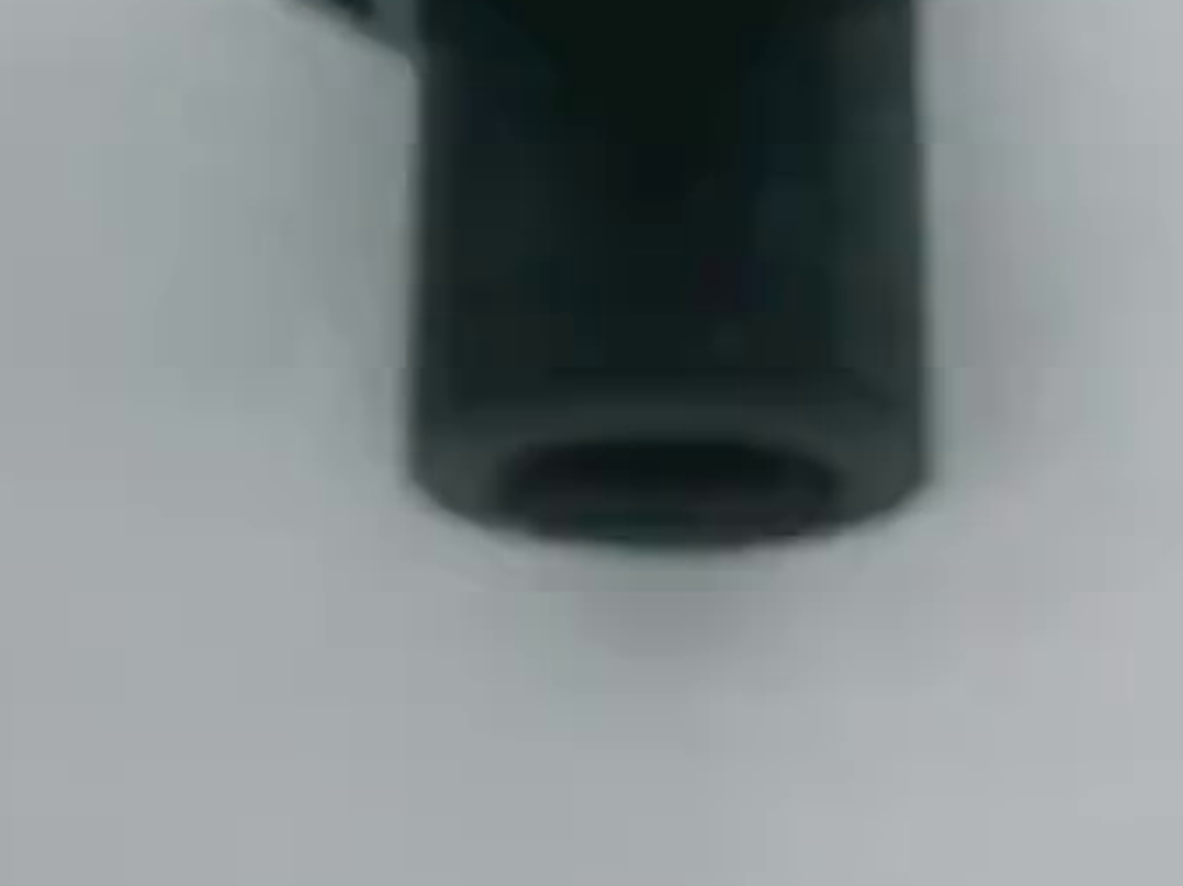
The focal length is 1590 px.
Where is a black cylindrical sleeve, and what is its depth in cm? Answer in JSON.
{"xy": [666, 190], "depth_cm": 8.0}
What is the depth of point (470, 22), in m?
0.087
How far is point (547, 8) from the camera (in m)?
0.084
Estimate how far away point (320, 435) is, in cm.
13.9
